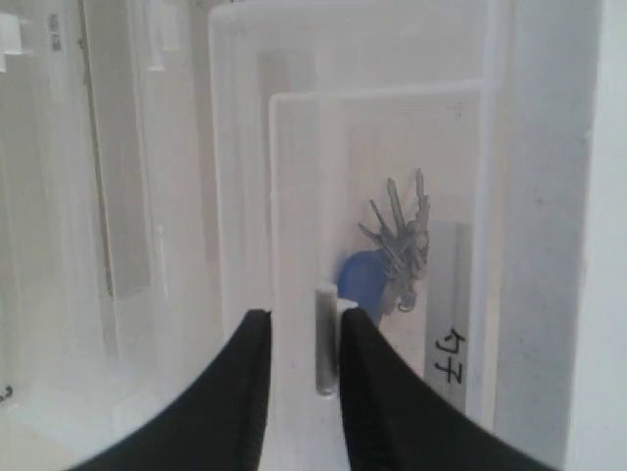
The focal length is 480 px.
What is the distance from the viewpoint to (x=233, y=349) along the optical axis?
0.09 meters

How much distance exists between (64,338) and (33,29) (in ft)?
0.50

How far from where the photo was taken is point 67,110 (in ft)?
0.79

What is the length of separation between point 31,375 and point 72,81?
148 mm

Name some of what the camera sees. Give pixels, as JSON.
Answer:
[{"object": "small white tab handle", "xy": [345, 306]}, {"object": "keys", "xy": [396, 239]}, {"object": "half-width clear drawer", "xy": [294, 187]}]

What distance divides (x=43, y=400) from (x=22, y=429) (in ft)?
0.05

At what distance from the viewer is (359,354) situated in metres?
0.09

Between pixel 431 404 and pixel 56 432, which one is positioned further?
pixel 56 432

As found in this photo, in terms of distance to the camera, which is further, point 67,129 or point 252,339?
point 67,129

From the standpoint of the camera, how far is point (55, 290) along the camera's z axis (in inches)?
9.83

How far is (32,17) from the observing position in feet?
0.74

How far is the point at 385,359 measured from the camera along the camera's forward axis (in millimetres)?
92

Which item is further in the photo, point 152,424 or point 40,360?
point 40,360

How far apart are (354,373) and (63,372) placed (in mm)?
219

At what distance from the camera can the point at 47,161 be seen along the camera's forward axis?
241 mm

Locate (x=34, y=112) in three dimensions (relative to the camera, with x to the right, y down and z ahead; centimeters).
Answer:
(-13.3, -4.9, 23.4)

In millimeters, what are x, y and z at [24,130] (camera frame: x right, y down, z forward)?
(-136, -40, 231)

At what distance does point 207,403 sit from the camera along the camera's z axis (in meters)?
0.08
